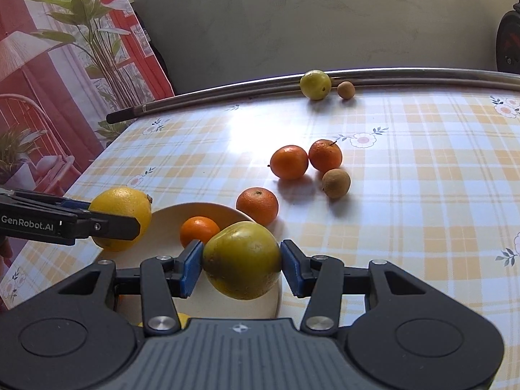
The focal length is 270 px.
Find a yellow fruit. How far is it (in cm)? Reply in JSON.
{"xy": [241, 259], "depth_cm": 11.9}
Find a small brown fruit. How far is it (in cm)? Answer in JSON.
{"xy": [337, 180], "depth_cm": 22.7}
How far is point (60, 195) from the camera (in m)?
0.745
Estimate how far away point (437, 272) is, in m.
0.148
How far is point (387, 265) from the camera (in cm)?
8.2
